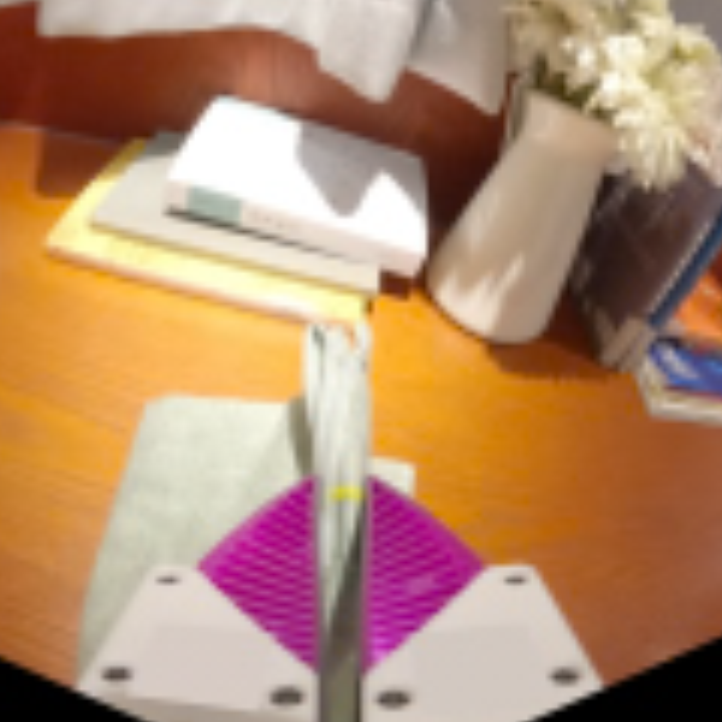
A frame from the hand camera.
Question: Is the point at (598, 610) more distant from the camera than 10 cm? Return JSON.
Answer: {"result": true}

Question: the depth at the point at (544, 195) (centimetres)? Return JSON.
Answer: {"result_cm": 39.3}

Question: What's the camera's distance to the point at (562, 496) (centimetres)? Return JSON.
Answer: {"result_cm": 37.3}

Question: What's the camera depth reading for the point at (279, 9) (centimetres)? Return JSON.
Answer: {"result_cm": 39.3}

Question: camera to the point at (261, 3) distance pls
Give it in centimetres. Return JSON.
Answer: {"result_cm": 38.7}

